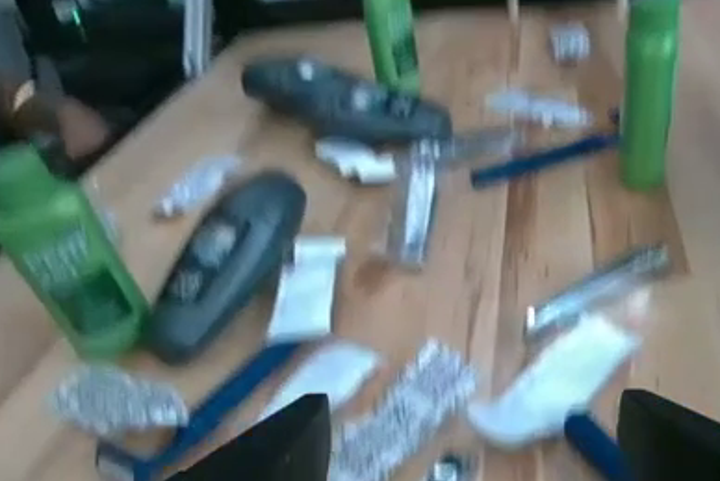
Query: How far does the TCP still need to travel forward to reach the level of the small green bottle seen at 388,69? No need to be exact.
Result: 0.39 metres or so.
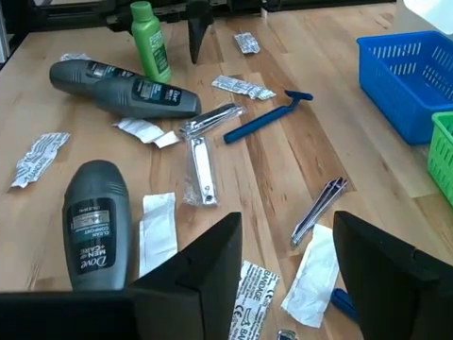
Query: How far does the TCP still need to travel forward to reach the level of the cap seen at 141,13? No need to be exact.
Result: 0.29 metres or so.
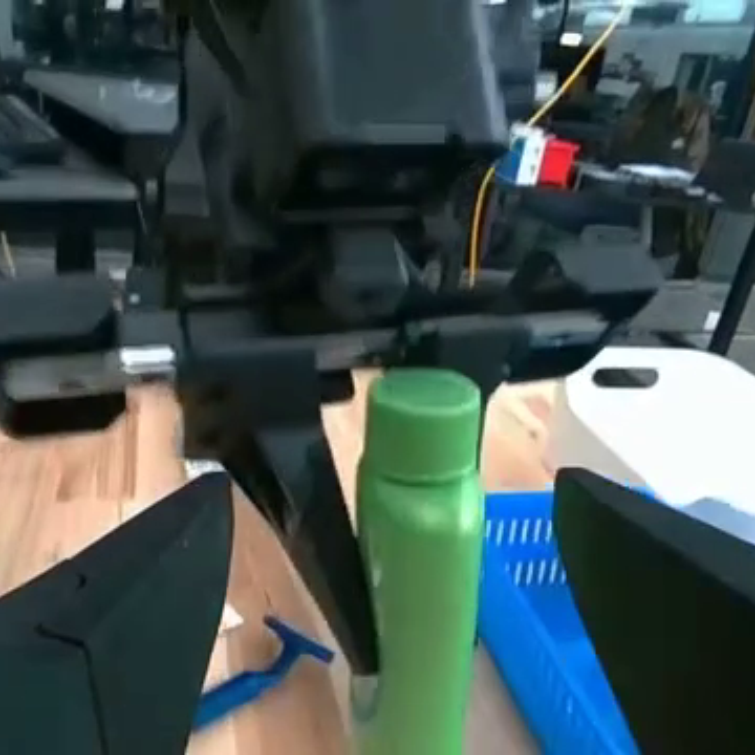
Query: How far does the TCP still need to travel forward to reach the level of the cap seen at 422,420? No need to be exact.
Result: 0.02 metres or so.
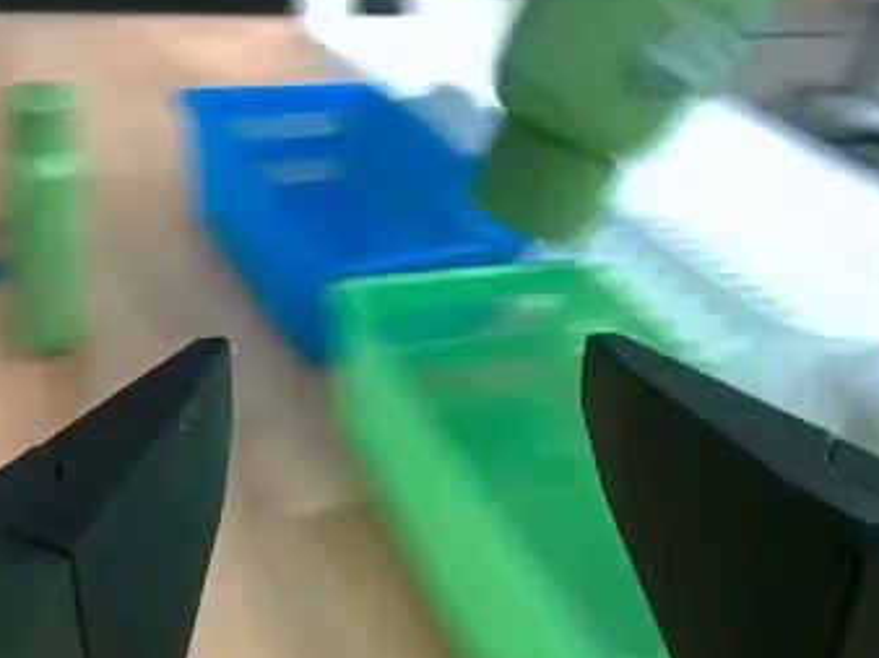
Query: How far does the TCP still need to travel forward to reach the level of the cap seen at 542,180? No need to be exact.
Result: 0.03 metres or so.
